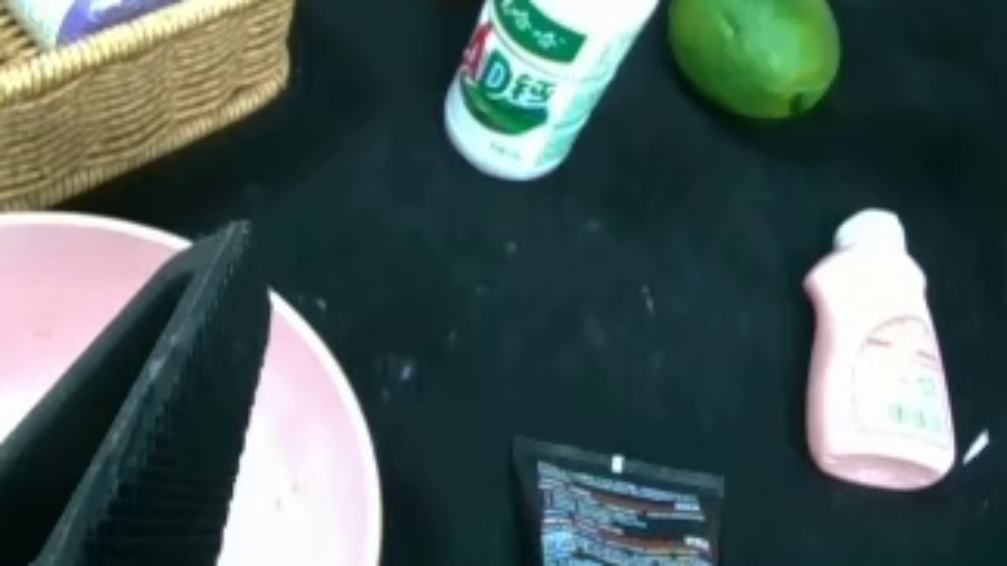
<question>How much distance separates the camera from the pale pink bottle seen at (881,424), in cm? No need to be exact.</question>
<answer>In this image, the depth of the pale pink bottle seen at (881,424) is roughly 36 cm.</answer>
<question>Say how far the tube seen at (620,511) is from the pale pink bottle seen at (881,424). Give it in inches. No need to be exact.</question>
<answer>The real-world distance between the tube seen at (620,511) and the pale pink bottle seen at (881,424) is approximately 4 in.</answer>
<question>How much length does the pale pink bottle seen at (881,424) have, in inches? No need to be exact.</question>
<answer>Taking its longest dimension, the pale pink bottle seen at (881,424) measures about 4 in.</answer>
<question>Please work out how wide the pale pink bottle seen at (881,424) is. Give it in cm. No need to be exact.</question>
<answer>The true width of the pale pink bottle seen at (881,424) is 5 cm.</answer>
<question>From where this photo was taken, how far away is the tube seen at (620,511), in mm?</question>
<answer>The camera is separated from the tube seen at (620,511) by 320 mm.</answer>
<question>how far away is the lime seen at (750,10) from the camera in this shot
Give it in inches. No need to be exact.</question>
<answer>Measured from the camera, the lime seen at (750,10) is 16 in away.</answer>
